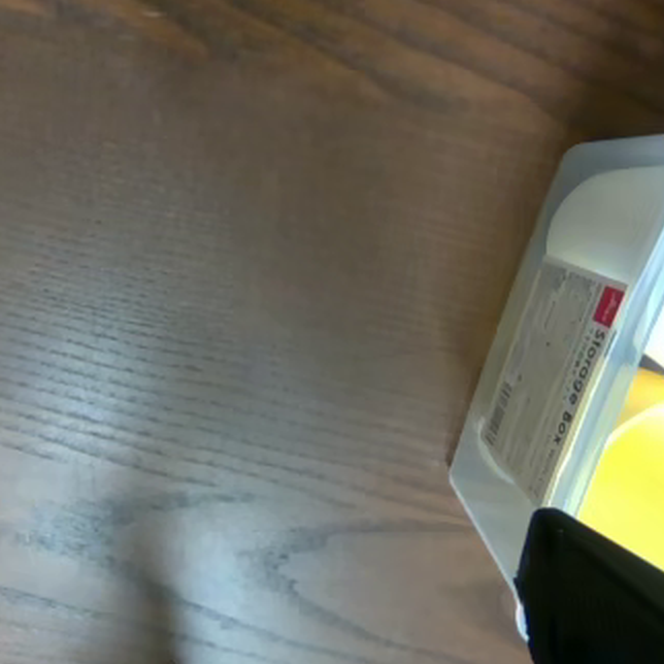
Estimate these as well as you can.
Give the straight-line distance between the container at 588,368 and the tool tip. The gap is 15.8 centimeters.
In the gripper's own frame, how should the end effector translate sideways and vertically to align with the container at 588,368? It's 11.0 centimeters to the right and 3.5 centimeters down.
